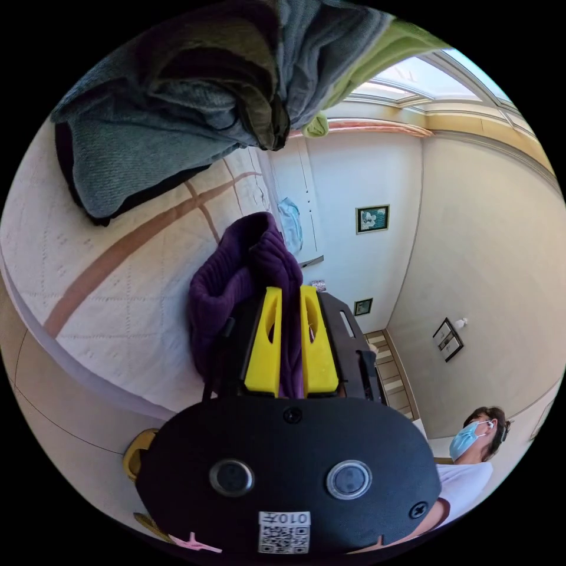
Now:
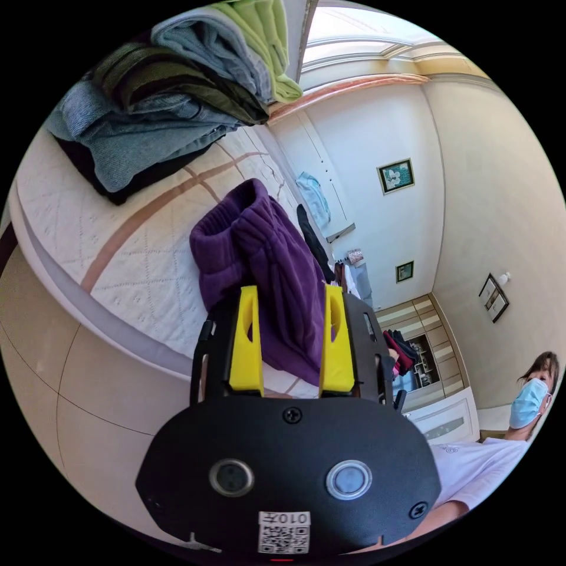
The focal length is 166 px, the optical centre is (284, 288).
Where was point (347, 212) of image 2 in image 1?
[319, 244]
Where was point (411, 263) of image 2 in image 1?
[370, 300]
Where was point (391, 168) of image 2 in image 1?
[369, 211]
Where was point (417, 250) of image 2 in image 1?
[377, 288]
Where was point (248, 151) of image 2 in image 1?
[247, 170]
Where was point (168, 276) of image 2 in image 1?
[153, 329]
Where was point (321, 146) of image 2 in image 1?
[310, 176]
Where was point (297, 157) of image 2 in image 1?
[285, 182]
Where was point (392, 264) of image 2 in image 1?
[352, 299]
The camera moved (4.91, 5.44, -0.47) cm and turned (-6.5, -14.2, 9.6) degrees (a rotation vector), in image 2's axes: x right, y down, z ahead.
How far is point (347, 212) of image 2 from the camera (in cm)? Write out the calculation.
Same point in image 1: (319, 244)
Lens distortion: too large to triangulate
Estimated depth ≈ 271.0 cm
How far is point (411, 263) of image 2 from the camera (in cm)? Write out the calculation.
Same point in image 1: (370, 300)
Lens distortion: too large to triangulate
Estimated depth ≈ 349.5 cm
